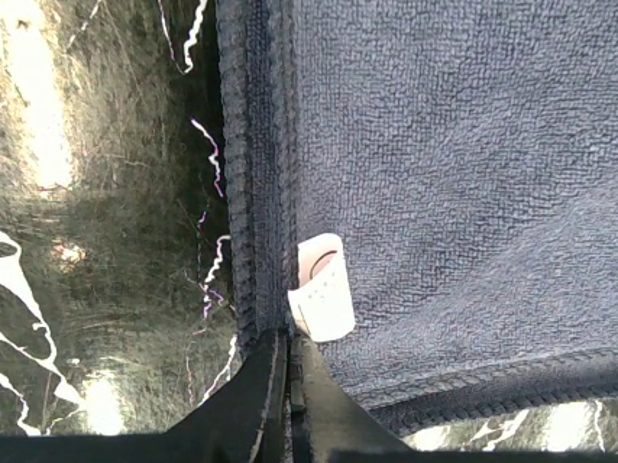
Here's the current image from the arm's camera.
From the camera's point of view, is the point at (x=505, y=360) more than 7.2 centimetres away? Reply YES or NO.
YES.
Need depth of the point at (x=272, y=49) from the camera. Measure in centimetres. Say it as you would aloud.
Twelve centimetres.
how far away is the point at (x=523, y=343) from the camera in this shot
Measure in centimetres. Say it as you would aloud.
Seventeen centimetres.
How far into the scene is the point at (x=534, y=52), counting from the camera? Measure in centimetres. Say it as you would aloud.
Thirteen centimetres.
I want to know how far the point at (x=505, y=360) is from the point at (x=290, y=277). Measure in centimetres. Say it as you would aloud.
Eight centimetres.
So how far is the point at (x=534, y=52) from the point at (x=272, y=49)? Measure in centimetres. Say it as you would aloud.
Six centimetres.
Checking: how far is the point at (x=269, y=107) from my camera right now? Measure in centimetres. Say it as you would aloud.
Twelve centimetres.
How far back from the lens is the point at (x=290, y=277)? Measure in centimetres. Say it as you would aloud.
Fourteen centimetres.
